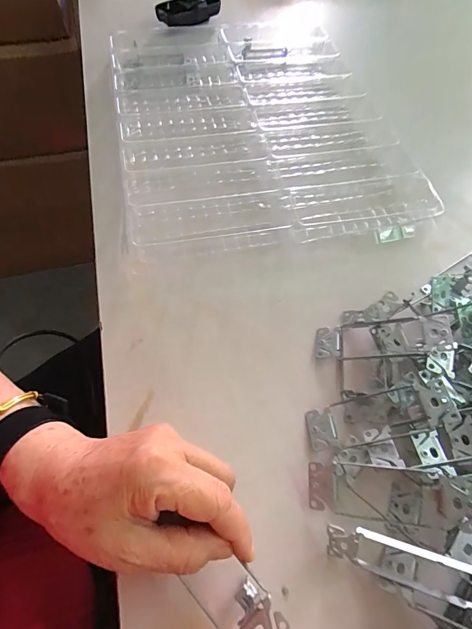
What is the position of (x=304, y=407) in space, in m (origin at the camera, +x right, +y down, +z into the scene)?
(0.058, 0.079, 0.294)

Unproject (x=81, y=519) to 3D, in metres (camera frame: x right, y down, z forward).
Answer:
(-0.087, 0.115, 0.194)

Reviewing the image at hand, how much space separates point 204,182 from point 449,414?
34.1 centimetres

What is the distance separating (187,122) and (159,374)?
34.2 centimetres

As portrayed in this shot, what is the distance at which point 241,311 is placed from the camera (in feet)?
1.11

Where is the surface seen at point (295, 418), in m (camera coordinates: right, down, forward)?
(0.050, 0.087, 0.290)

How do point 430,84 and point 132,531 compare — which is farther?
point 430,84

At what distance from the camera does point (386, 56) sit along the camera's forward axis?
32.56 inches

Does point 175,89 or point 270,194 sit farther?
point 175,89

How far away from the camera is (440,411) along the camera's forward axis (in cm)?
24.8

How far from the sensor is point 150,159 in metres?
0.44

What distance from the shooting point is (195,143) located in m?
0.44

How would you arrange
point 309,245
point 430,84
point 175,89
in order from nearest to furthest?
point 309,245 < point 175,89 < point 430,84

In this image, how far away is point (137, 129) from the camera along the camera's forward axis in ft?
1.51

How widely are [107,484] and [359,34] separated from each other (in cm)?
97.6

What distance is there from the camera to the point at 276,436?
11.15 inches

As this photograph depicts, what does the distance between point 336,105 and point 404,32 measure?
0.50 m

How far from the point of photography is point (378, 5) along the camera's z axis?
0.70 meters

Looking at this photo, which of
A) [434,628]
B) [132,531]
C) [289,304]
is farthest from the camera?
[289,304]

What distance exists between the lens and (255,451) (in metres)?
0.28

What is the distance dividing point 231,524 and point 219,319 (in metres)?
0.18

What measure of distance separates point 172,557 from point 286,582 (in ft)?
0.30

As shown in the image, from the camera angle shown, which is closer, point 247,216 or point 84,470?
point 84,470
